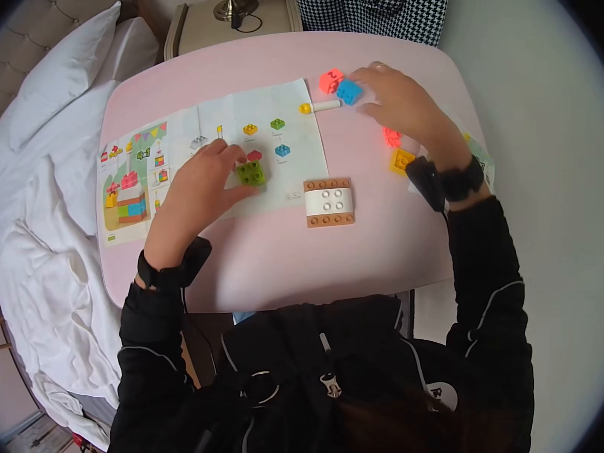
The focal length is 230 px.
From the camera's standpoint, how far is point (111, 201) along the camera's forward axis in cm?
31.4

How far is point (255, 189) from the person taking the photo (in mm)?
299

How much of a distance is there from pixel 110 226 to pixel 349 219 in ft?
1.35

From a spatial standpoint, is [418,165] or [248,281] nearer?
[418,165]

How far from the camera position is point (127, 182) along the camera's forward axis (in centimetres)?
31.3

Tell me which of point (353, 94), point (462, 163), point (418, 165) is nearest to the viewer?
point (462, 163)

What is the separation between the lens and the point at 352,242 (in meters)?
0.32

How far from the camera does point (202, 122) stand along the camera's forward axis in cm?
31.4

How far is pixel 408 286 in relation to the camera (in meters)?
0.33

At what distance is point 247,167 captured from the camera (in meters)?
0.29

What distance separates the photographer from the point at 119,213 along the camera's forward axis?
313 millimetres

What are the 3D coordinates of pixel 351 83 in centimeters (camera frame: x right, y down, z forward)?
(7.5, -21.1, 29.1)

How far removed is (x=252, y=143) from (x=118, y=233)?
0.925 feet

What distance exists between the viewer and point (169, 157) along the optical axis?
31.3 cm

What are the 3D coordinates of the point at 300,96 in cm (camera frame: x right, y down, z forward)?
(0.0, -19.9, 31.4)

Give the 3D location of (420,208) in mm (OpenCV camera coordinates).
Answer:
(188, -29, 332)

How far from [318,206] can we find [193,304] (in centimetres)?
24.1

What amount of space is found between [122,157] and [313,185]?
0.34m

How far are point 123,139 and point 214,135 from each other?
0.645 ft

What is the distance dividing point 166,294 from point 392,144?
1.180 feet

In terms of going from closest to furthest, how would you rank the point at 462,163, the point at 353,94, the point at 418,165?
the point at 462,163, the point at 418,165, the point at 353,94

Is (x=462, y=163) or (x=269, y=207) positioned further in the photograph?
(x=269, y=207)

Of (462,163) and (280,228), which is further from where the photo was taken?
(280,228)
